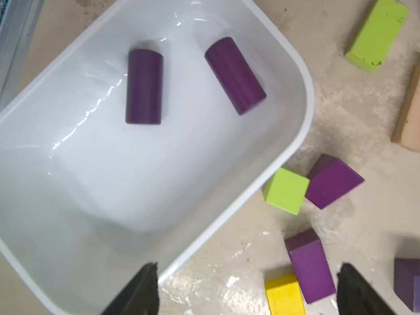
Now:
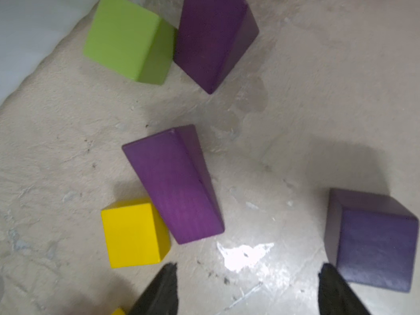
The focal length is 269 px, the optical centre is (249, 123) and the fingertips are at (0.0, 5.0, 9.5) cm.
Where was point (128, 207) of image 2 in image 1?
[284, 286]
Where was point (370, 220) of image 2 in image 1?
out of view
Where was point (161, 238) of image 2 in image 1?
[302, 302]
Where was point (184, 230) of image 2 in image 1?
[313, 295]
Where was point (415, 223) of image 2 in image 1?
out of view
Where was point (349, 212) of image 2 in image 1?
[416, 276]
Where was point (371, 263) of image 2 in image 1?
out of view
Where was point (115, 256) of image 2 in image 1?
out of view
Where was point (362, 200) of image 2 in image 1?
[415, 265]
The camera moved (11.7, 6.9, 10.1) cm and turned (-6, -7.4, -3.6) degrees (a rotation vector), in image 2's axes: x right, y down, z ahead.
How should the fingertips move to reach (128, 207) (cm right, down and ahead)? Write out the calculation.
In image 1: (284, 286)
Lens distortion: small
Without the rotation = (284, 286) rotated by (6, 7.4, 3.6) degrees = (308, 256)
Parallax in x = 308 − 128 = 180 px
Pixels from centre = 308 − 249 = 59 px
Depth = (focal length × move right − pixels from centre × move ahead) ÷ parallax = (269 × 11.7 − 59 × 10.1) ÷ 180 = (3147.3 − 595.9) ÷ 180 = 2551.4 ÷ 180 = 14.2 cm
Right of the camera ≈ -6.4 cm
Down from the camera ≈ 4.2 cm
From the fingertips = (right, down, depth) − fingertips = (-6.4, 4.2, 14.2) − (0.0, 5.0, 9.5) = (-6.4, -0.8, 4.7) cm
Between the fingers? no
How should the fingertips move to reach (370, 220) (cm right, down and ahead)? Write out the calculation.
In image 1: out of view, so can't triangulate
Depth ≈ 11.0 cm
Right of the camera ≈ 5.0 cm
Down from the camera ≈ 3.7 cm
From the fingertips = (right, down, depth) − fingertips = (5.0, 3.7, 11.0) − (0.0, 5.0, 9.5) = (5.0, -1.3, 1.5) cm
Between the fingers? no
